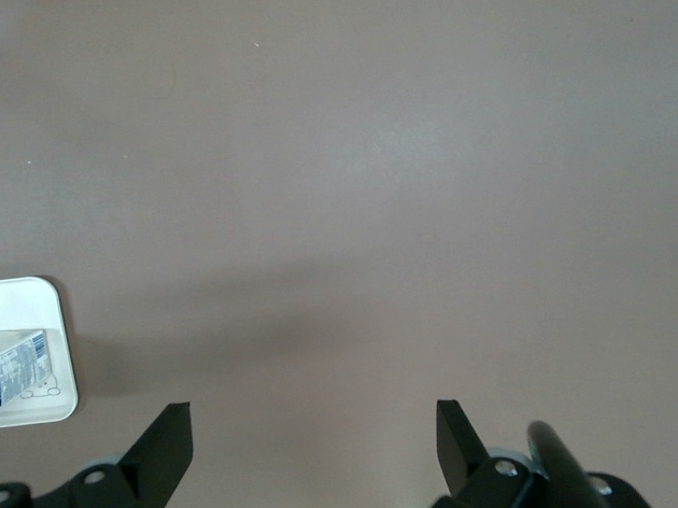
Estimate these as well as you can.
### What distance is the spot at pixel (x=274, y=385) from the camera at? (in centimeters) Roughly is fine. Number only.
63

### What distance is the spot at pixel (x=222, y=161) from the camera at? (in centimeters) Roughly is fine. Number only.
58

### What distance is the spot at pixel (x=449, y=475) from the camera at? (in centimeters) Roughly is fine. Number only.
13

### What distance is the spot at pixel (x=245, y=92) from the camera at? (in centimeters) Roughly is fine. Number only.
57

### What distance is the spot at pixel (x=208, y=158) from the camera at? (in centimeters) Roughly is fine. Number only.
58

### What distance is the spot at pixel (x=575, y=188) from the camera at? (in centimeters) Roughly is fine. Number only.
59

### What distance separates the spot at pixel (x=422, y=31) from the camera? (in centimeters) Roughly is fine. Number only.
56

